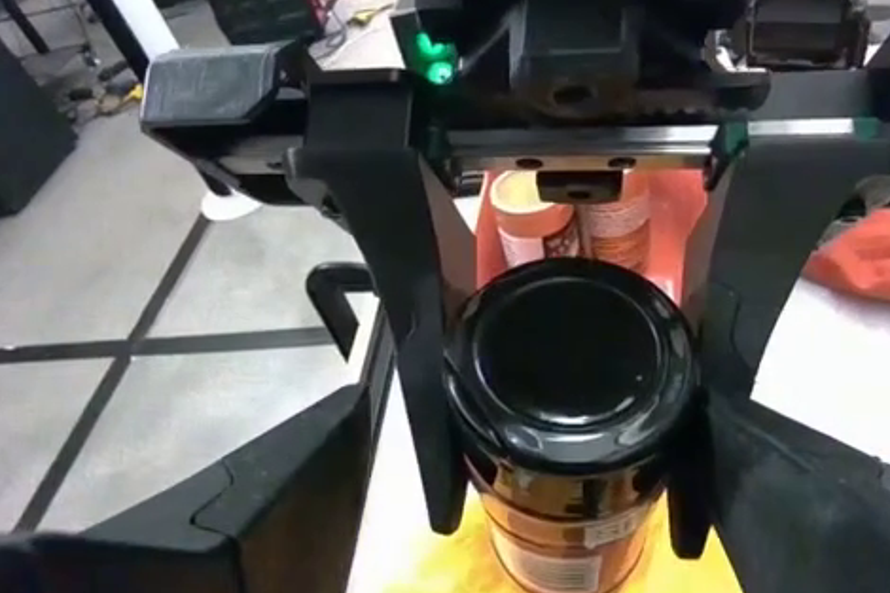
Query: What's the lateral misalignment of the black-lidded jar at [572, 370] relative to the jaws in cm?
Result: Should be 0.6 cm right.
